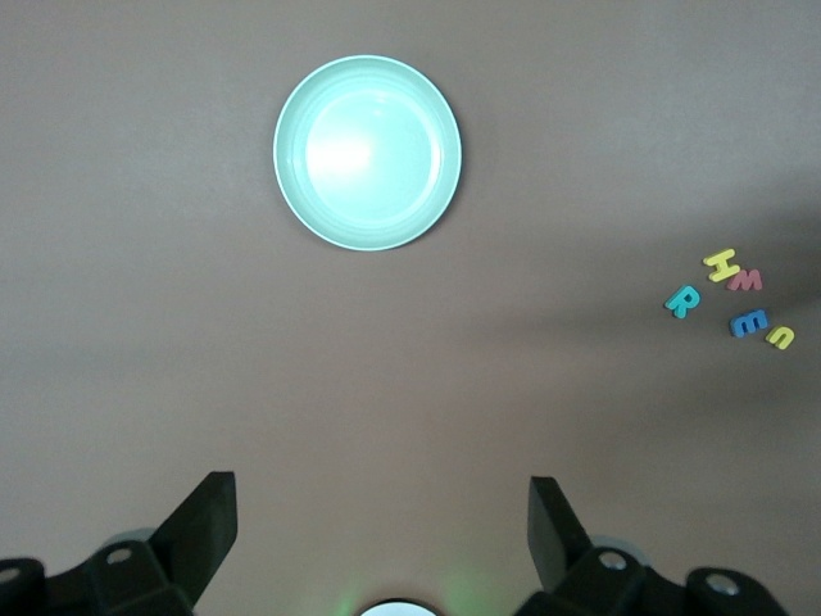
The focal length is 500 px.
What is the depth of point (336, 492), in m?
0.651
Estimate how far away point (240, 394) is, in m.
0.621
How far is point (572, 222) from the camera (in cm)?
56.4
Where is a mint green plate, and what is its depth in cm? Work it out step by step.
Position in the image: (366, 135)
Edges: (367, 55), (367, 249)
Apparent size = 249 − 55 = 194 px
Actual size ≈ 19.9 cm
Distance = focal length × actual size / apparent size = 500 × 19.9 / 194 = 51.3 cm
